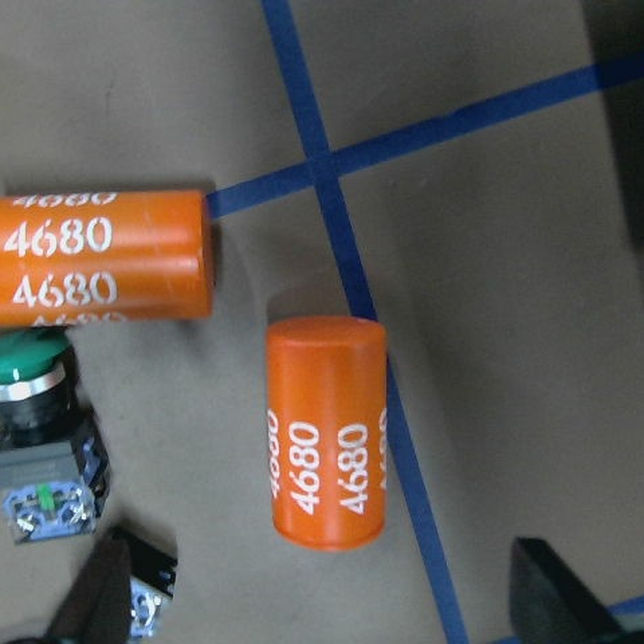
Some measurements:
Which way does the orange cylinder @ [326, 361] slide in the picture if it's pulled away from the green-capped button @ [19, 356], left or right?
right
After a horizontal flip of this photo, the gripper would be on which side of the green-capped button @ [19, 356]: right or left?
left
